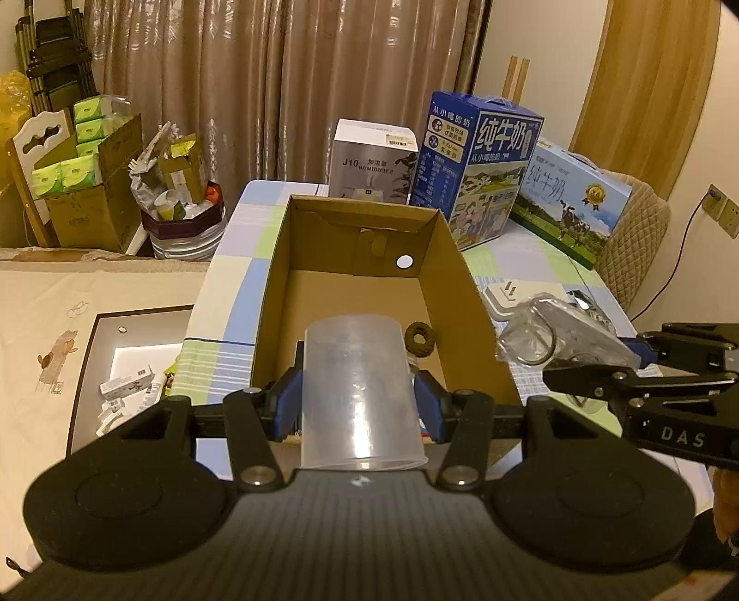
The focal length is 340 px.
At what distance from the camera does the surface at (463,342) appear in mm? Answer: 370 mm
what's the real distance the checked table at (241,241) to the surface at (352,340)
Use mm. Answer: 480 mm
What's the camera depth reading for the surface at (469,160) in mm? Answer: 471 mm
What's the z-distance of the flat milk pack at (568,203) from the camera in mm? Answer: 646 mm
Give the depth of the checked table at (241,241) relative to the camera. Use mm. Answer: 566 mm
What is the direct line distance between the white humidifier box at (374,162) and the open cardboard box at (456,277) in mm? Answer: 238 mm
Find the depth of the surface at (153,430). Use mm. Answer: 76 mm
